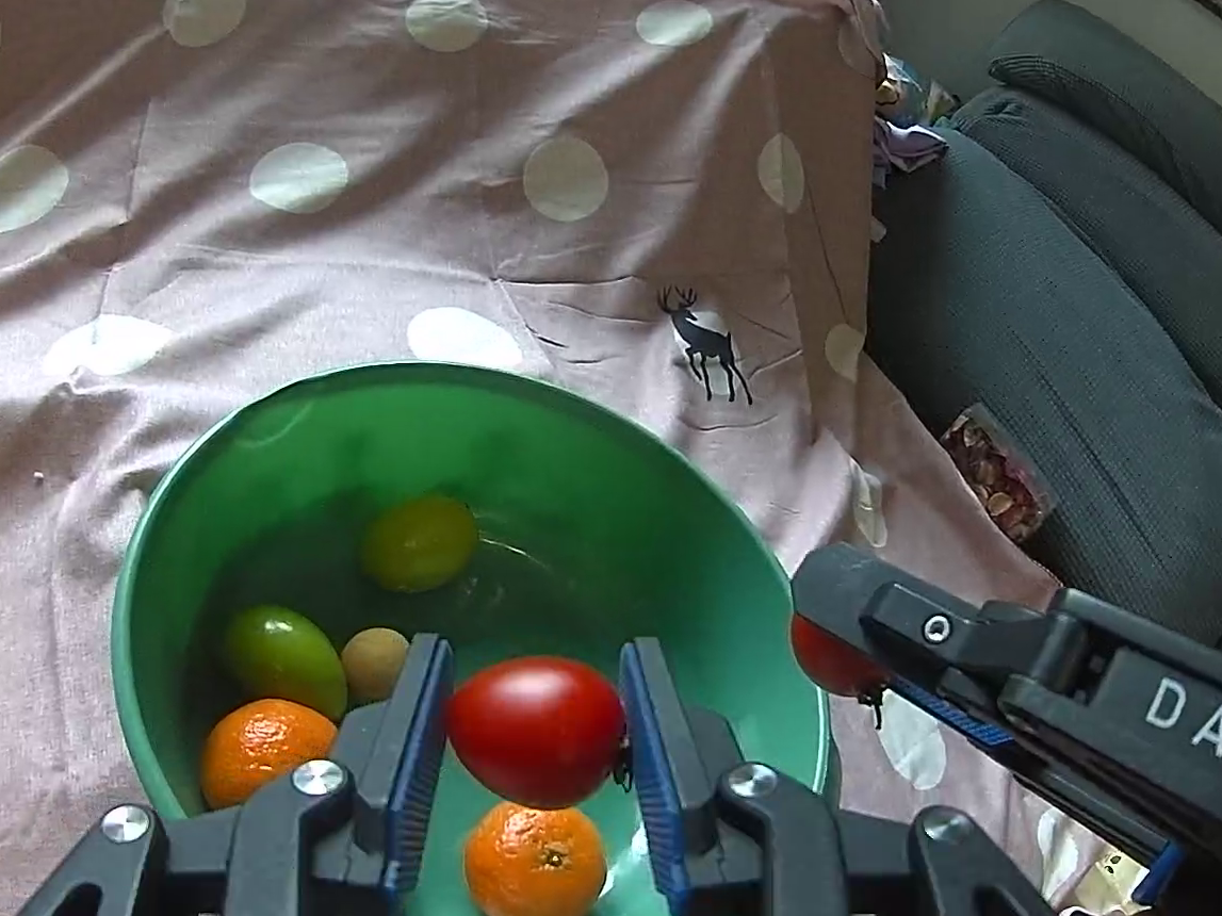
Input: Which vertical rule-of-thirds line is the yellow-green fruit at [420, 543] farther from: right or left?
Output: right
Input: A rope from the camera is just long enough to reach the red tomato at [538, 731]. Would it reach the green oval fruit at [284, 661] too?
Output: no
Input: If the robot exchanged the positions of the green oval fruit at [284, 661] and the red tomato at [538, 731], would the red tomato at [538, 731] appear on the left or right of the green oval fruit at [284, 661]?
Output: left
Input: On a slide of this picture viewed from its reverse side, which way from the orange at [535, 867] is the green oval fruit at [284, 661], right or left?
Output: right
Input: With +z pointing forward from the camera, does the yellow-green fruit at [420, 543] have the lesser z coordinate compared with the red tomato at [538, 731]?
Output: no
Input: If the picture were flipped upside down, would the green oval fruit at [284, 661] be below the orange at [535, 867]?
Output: yes
